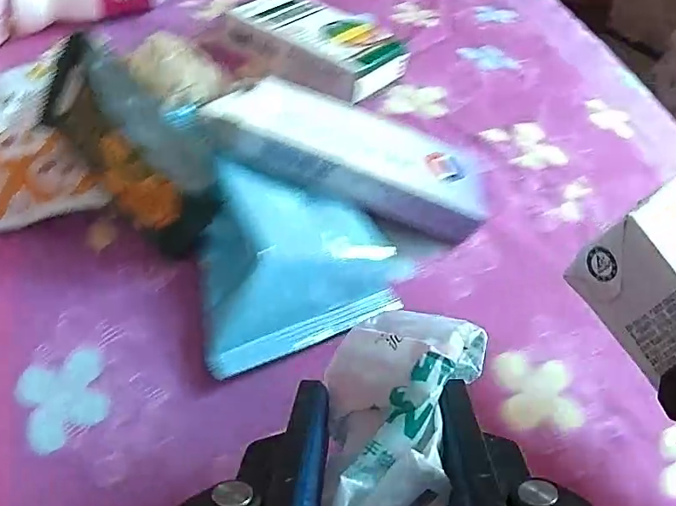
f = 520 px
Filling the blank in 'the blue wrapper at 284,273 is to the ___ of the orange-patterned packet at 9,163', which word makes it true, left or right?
Right.
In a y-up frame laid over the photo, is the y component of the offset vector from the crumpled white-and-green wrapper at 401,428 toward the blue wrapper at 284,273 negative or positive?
Positive.
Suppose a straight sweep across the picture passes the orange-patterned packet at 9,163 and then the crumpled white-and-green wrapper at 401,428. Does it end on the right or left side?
Right.
